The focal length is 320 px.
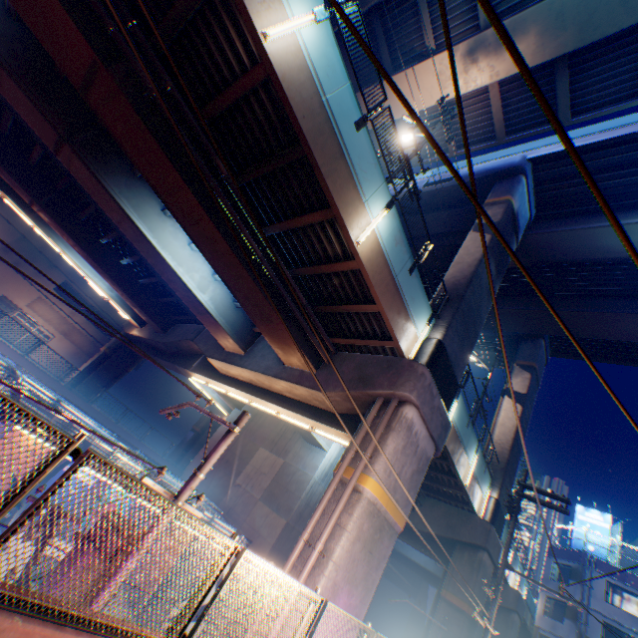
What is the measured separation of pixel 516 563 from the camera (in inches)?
1093

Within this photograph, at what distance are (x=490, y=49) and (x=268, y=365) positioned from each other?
59.5 ft

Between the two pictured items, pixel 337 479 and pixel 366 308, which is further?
pixel 366 308

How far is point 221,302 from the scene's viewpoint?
16.0 metres

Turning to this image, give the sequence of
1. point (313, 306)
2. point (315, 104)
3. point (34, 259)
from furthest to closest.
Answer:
point (34, 259) → point (313, 306) → point (315, 104)

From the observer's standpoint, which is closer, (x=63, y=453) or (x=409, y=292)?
(x=63, y=453)

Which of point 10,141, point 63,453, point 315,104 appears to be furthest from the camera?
point 10,141

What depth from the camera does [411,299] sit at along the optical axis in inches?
460

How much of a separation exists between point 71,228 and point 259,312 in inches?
655

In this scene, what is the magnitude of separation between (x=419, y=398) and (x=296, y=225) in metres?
7.01

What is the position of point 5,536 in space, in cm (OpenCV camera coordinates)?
(-247, 171, 251)

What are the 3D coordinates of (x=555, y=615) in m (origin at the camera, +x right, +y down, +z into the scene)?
(21.00, 26.31, 28.30)

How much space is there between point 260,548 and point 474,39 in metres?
29.6

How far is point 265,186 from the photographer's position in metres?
9.70

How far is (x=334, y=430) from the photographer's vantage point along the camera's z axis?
12.7 m

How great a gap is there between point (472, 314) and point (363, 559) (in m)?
10.5

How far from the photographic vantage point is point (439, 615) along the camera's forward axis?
16891mm

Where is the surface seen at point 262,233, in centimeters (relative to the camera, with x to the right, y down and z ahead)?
(-60, -90, 337)

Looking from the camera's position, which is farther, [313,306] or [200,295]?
[200,295]

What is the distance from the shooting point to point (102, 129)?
11.8m

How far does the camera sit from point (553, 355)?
28188 millimetres

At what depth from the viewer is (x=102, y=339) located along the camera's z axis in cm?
4012

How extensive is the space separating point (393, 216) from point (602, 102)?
46.1 feet
